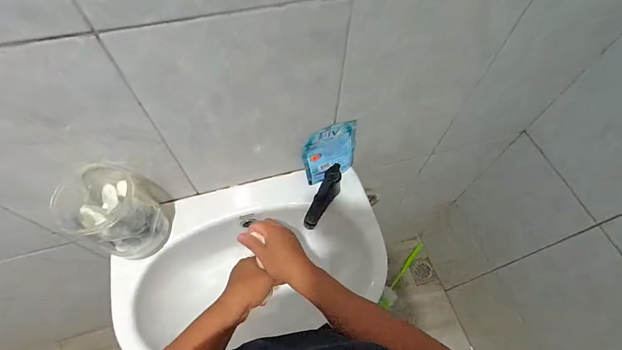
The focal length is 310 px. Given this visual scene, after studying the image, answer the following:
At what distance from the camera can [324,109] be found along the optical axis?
0.47 metres

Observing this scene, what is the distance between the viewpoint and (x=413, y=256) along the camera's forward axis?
4.527 ft

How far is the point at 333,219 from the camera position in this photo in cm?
60.4

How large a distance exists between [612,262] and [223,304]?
0.78m

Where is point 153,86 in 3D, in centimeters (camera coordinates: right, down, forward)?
(-17.6, -9.8, 34.7)

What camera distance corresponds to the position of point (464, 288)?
1228mm

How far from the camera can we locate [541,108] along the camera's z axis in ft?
2.35

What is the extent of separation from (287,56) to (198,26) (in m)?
0.11

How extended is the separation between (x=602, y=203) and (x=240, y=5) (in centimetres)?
80.8

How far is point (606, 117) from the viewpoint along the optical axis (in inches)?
23.49

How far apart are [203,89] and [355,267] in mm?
386

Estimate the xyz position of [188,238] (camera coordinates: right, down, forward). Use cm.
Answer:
(-21.2, 10.9, 54.0)

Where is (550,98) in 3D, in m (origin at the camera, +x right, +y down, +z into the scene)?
(0.528, -0.168, 0.689)

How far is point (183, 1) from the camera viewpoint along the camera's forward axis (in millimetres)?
284

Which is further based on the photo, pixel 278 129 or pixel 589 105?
pixel 589 105

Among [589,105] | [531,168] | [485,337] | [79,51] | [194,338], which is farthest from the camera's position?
[485,337]

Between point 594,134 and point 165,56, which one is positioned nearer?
point 165,56

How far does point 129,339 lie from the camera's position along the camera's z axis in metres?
0.47

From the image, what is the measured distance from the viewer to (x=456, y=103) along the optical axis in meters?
0.56

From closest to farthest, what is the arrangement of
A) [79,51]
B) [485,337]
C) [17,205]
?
[79,51] < [17,205] < [485,337]

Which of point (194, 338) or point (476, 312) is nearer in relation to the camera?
point (194, 338)

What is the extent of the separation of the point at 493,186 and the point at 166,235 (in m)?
0.92

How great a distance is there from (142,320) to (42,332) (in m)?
1.00
